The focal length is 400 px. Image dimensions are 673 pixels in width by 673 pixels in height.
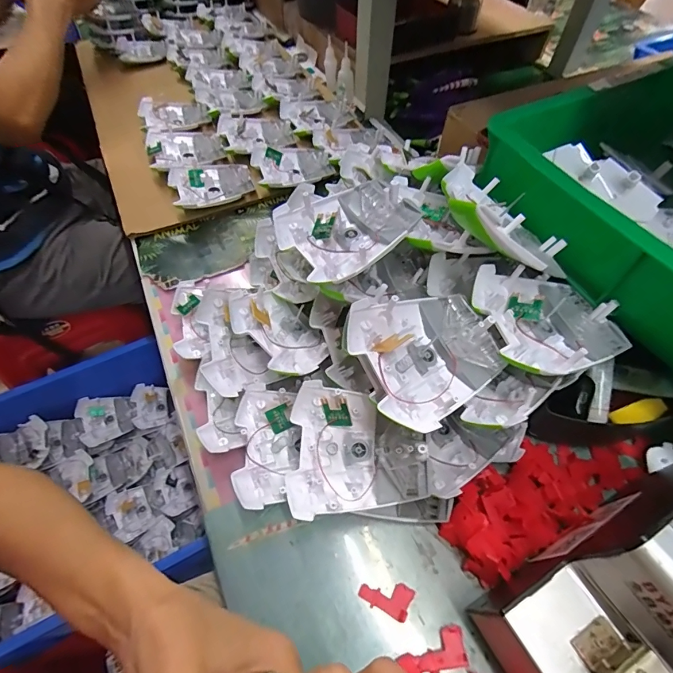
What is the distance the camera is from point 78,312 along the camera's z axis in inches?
30.72

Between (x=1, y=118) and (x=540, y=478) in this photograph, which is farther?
(x=1, y=118)

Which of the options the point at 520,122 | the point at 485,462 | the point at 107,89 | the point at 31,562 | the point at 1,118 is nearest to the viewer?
the point at 31,562

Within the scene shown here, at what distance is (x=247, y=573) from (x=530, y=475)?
240 millimetres

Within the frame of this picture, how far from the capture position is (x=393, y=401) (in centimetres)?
27.1

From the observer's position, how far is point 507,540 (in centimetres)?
30.1

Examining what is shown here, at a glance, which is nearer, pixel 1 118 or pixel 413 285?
pixel 413 285

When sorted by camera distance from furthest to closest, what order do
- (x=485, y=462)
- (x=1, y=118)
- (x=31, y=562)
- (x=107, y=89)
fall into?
(x=107, y=89)
(x=1, y=118)
(x=485, y=462)
(x=31, y=562)

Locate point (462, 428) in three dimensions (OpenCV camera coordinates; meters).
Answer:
(0.109, 0.079, 0.342)

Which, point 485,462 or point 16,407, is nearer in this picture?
point 485,462

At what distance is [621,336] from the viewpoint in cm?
30.1

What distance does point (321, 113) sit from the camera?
651 millimetres

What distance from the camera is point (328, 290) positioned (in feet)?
1.010

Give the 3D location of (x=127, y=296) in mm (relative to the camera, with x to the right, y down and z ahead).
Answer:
(-402, -77, 759)

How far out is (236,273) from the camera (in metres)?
0.490

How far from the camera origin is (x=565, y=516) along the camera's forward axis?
311 millimetres

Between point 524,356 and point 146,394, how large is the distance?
2.645 ft

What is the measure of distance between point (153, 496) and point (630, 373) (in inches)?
31.69

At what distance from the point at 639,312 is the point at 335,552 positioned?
0.305 m

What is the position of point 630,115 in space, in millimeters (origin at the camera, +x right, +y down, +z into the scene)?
(308, -232, 414)

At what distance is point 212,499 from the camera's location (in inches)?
13.39

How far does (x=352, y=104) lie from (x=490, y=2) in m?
0.333

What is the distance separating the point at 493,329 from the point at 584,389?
0.108 meters
